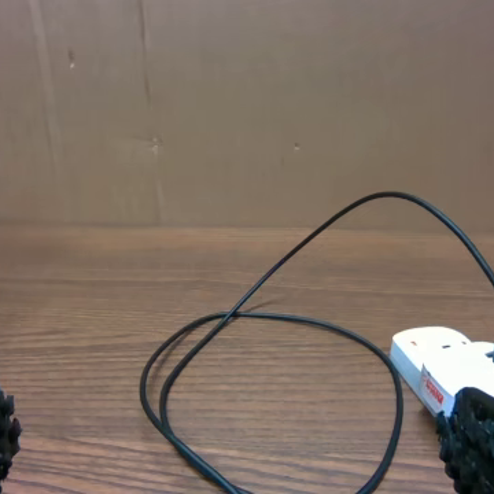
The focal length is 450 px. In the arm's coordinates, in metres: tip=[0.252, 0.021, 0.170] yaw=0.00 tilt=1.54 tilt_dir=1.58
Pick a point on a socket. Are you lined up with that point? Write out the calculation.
Socket: pixel (460, 364)
Spot straight below the gripper: below the image
Gap right in the image ≈ 0.144 m
Gap up in the image ≈ 0.159 m
Image right, in the arm's axes = (cos(yaw), sin(yaw)) = (cos(0.00), sin(0.00)) = (1.000, 0.000)
Image up, in the arm's axes = (-sin(yaw), cos(yaw)) = (0.000, 1.000)
Move = gap right × image right + gap up × image up = 0.144 × (1.000, 0.000) + 0.159 × (0.000, 1.000) = (0.144, 0.159) m
Goal = tip + move = (0.252, 0.021) + (0.144, 0.159) = (0.396, 0.180) m
Length of the move = √(0.144² + 0.159²) = 0.215 m
Lined up (within 0.02 m)? 0.215 ≥ 0.02, so no
